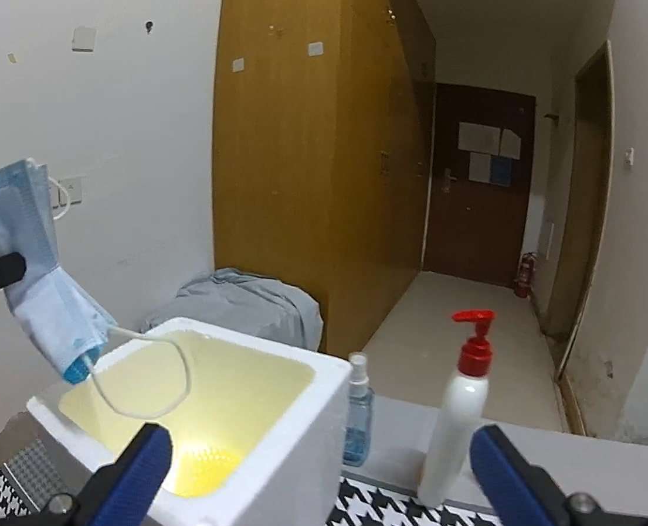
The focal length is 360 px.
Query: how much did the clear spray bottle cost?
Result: i can't tell what it cost from a photo.
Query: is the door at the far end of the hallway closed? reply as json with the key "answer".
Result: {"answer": "yes"}
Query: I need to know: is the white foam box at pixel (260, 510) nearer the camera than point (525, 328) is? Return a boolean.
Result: True
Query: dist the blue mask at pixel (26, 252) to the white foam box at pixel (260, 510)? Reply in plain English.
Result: They're about 21.4 centimetres apart.
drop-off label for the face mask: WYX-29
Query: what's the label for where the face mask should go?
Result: it's WYX-29
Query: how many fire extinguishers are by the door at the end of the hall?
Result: there's one fire extinguisher there.
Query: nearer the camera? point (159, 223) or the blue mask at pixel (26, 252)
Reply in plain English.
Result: the blue mask at pixel (26, 252)
